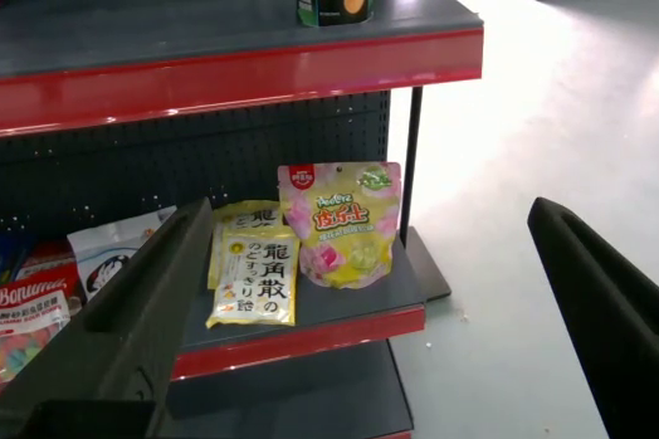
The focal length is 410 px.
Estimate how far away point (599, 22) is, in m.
2.632
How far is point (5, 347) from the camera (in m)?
0.585
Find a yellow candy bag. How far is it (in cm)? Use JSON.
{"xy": [340, 196], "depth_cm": 58.3}
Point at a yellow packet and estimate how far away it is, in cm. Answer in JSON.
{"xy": [255, 291], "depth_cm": 63.9}
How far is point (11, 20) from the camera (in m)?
0.389
